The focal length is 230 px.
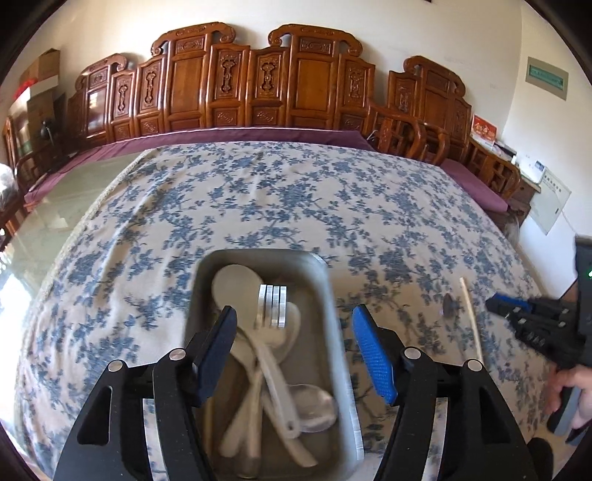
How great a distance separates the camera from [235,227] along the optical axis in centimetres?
32.4

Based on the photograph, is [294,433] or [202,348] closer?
[202,348]

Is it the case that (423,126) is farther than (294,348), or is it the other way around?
(423,126)

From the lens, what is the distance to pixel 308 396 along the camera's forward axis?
6.51 inches

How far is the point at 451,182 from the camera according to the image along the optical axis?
59.5 centimetres

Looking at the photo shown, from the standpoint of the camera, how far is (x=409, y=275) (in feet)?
0.956

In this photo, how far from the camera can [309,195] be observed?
40.6 centimetres

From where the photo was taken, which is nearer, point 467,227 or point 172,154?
point 467,227

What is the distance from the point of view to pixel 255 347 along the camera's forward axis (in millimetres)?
179

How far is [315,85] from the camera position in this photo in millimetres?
1003

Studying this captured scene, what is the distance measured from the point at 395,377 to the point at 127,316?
0.878 ft

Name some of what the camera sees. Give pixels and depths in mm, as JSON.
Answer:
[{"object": "steel fork", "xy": [272, 305], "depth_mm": 203}, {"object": "white rice paddle", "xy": [232, 283], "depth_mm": 216}, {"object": "metal spoon", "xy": [315, 405], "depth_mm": 155}, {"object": "grey metal tray", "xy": [335, 333], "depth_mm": 181}]

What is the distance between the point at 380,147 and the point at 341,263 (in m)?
0.931

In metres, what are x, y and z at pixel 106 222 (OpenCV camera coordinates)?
(-0.342, -0.053, 0.305)

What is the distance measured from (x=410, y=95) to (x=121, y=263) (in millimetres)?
1581

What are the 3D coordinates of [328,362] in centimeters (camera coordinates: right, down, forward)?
(3.1, 10.6, 19.9)

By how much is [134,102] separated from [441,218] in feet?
5.332

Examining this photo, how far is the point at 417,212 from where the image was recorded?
41.5 cm
